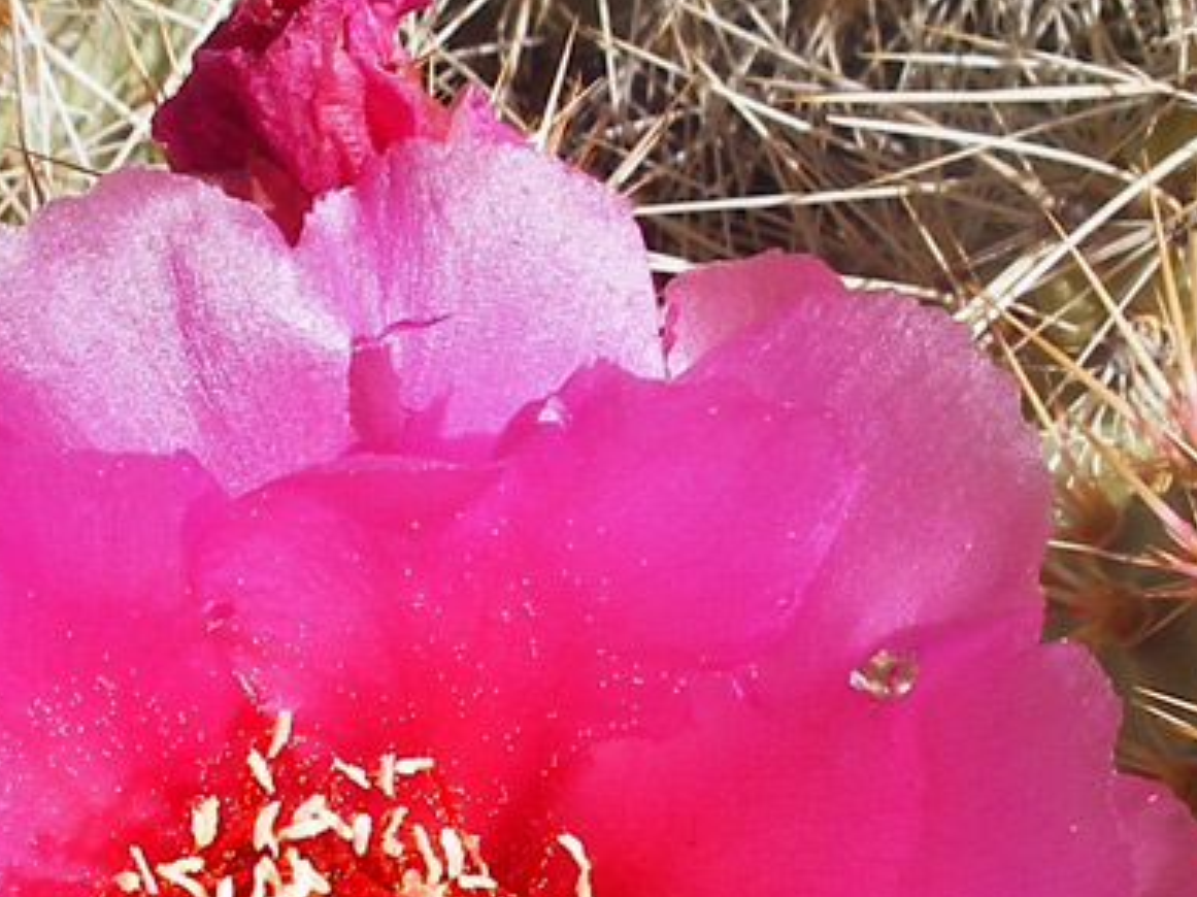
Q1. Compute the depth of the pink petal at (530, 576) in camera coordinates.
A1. 17.3 centimeters

